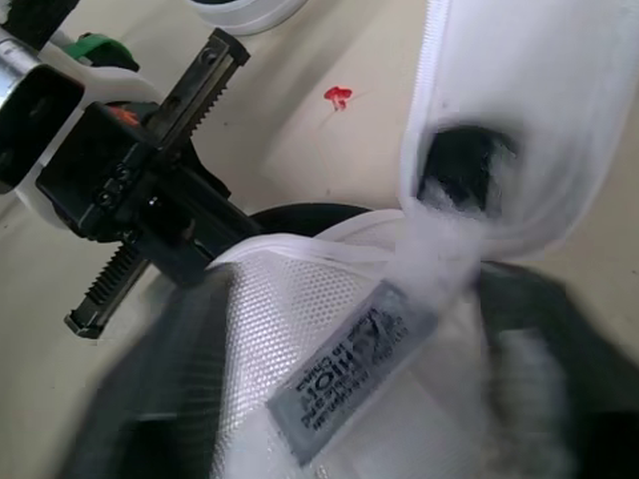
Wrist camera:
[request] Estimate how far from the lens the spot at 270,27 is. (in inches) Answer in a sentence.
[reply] The distance from the camera to the spot at 270,27 is 9.6 inches.
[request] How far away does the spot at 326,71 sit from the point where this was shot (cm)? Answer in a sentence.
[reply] In this image, the depth of the spot at 326,71 is roughly 21.8 centimeters.
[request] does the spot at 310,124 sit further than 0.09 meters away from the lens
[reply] Yep
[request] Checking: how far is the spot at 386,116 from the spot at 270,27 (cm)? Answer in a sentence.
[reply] distance from the spot at 386,116 to the spot at 270,27 is roughly 8.6 centimeters
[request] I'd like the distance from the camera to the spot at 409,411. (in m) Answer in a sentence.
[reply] In this image, the depth of the spot at 409,411 is roughly 0.100 meters.
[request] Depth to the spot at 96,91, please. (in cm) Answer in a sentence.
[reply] The spot at 96,91 sits 15.9 centimeters from the camera.
